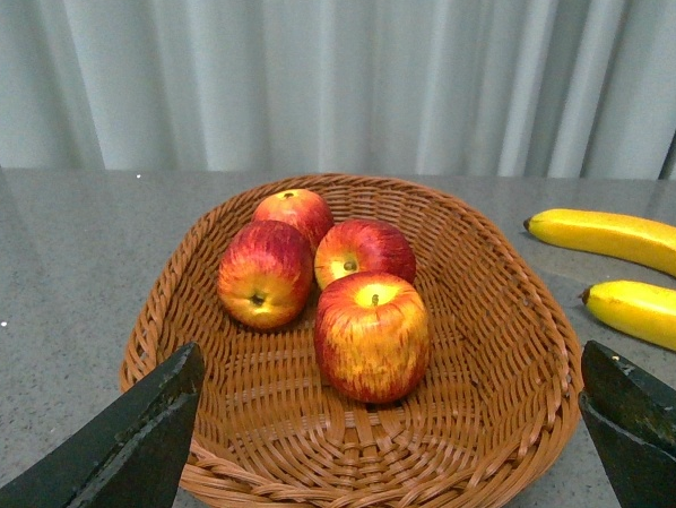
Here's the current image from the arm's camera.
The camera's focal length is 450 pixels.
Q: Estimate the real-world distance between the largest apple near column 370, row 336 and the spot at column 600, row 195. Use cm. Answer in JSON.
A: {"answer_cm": 49.7}
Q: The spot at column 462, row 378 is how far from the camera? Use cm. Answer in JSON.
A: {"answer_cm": 28.3}
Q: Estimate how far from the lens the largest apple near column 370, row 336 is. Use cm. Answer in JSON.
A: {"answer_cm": 23.8}
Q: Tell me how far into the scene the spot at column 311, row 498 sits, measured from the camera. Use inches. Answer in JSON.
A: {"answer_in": 6.4}
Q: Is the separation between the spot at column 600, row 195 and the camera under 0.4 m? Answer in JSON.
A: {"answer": false}
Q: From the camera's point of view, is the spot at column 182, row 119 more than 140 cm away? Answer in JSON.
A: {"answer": false}
